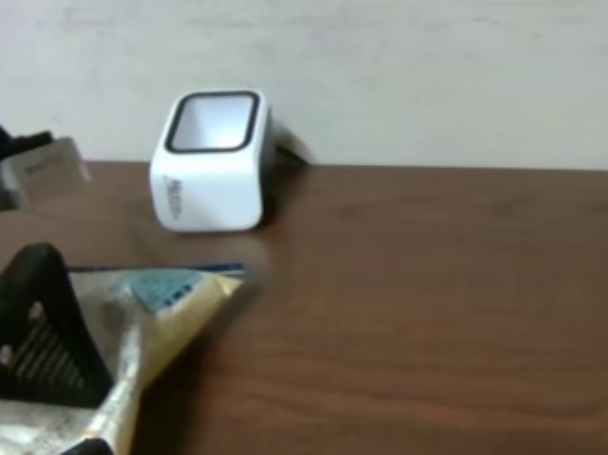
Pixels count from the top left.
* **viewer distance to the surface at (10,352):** 0.256 metres
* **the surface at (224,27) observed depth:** 0.583 metres
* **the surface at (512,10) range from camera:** 0.503 metres
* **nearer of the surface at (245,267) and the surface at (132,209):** the surface at (245,267)
